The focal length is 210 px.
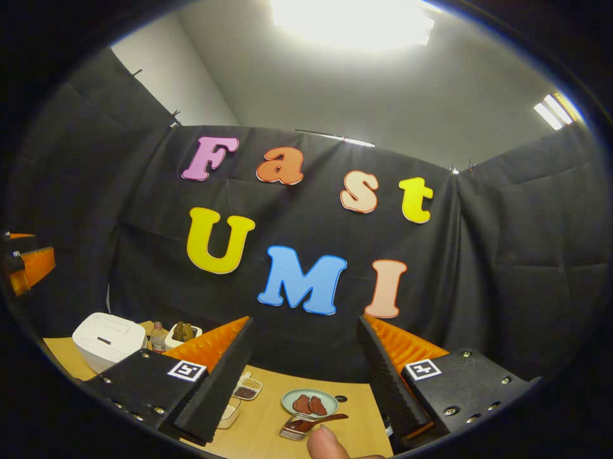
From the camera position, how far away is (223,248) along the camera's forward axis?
88.1 cm

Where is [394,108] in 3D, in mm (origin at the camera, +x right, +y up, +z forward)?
(1035, 1628, 1878)

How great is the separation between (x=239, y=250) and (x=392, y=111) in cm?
242.2

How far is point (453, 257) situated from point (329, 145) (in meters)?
1.001

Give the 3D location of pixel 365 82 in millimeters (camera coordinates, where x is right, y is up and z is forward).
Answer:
(638, 1809, 1613)

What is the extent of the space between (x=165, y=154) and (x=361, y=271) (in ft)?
4.266

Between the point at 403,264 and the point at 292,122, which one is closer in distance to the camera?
the point at 403,264

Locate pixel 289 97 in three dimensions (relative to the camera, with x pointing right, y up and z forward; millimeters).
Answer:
(-208, 1898, 2091)

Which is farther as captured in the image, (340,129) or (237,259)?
(340,129)

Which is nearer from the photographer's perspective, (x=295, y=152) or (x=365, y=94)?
(x=295, y=152)

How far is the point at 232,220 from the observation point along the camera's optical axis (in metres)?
0.905

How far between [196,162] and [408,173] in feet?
3.969

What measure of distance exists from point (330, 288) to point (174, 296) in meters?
0.774

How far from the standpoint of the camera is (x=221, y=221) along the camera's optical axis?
903 millimetres

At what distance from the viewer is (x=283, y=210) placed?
965mm

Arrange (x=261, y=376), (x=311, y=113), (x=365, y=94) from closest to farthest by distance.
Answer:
(x=261, y=376) → (x=365, y=94) → (x=311, y=113)

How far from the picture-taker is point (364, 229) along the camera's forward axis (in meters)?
0.973

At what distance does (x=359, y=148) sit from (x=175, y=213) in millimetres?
1097

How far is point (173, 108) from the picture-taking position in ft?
4.800

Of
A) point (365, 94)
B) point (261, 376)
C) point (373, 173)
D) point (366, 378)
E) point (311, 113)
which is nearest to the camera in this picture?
point (261, 376)

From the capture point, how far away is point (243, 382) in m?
0.563

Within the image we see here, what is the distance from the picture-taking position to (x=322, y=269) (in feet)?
3.018

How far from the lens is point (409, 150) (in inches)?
102.07
